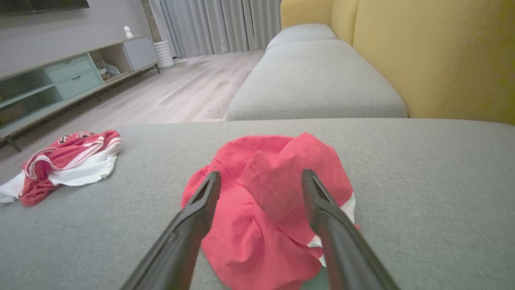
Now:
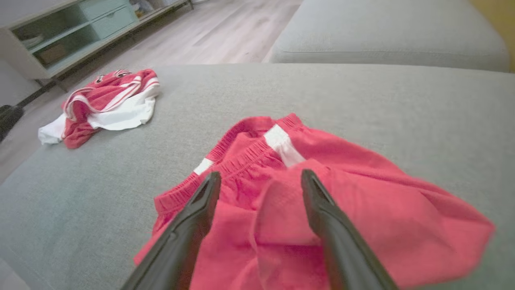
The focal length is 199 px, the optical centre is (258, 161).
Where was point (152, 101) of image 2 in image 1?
[113, 158]
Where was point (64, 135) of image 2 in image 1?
[21, 193]
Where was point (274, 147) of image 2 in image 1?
hidden
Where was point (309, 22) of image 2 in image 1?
[255, 87]
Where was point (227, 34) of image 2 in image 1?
[192, 94]
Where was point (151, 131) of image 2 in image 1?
[111, 184]
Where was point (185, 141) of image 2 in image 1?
[143, 190]
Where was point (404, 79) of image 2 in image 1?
[319, 129]
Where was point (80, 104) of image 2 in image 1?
[42, 163]
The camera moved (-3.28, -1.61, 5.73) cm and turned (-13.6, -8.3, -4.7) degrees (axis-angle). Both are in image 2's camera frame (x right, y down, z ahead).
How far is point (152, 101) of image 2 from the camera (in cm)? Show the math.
Match in image 1: (113, 158)
Lens distortion: small
With the camera's turn undone = (113, 158) rotated by (13.6, 8.3, 4.7) degrees = (151, 102)
Shift in x = 151 - 152 = -1 px, too small to triangulate
Depth by eye ~ 35.4 cm
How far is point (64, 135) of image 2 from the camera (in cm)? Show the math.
Match in image 1: (21, 193)
Lens distortion: too large to triangulate
Depth by eye ~ 34.3 cm
